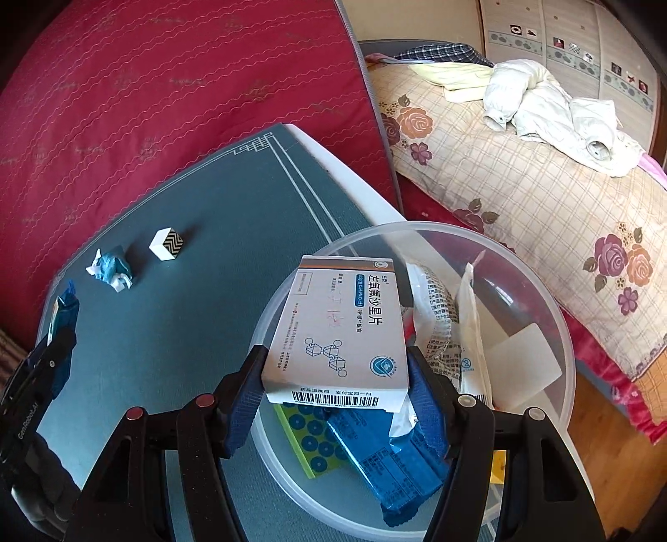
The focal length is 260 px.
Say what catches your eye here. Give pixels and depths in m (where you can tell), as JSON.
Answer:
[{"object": "clear bowl", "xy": [555, 299]}, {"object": "medicine box", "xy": [340, 329], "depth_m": 0.119}]

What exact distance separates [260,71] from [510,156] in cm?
75.0

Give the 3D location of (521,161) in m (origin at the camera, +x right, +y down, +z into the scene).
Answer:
(0.566, -0.365, 0.556)

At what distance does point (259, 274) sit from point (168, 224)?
0.23m

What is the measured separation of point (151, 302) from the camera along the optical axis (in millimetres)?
257

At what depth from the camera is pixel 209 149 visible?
1.736ft

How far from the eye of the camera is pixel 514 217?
618 millimetres

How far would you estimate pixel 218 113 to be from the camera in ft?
1.60

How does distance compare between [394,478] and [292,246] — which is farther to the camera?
[292,246]

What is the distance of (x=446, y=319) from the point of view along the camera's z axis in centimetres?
14.1

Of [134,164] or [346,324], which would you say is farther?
[134,164]

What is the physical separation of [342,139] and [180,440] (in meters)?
0.75

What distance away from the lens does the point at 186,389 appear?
0.620 feet

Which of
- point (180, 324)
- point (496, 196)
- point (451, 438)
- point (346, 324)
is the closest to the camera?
point (451, 438)

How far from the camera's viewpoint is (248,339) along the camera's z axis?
20.8 centimetres

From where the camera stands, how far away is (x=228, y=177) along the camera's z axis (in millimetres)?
378

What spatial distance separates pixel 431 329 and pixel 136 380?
0.935ft

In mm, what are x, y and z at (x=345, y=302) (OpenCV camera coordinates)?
(6, 10, 133)
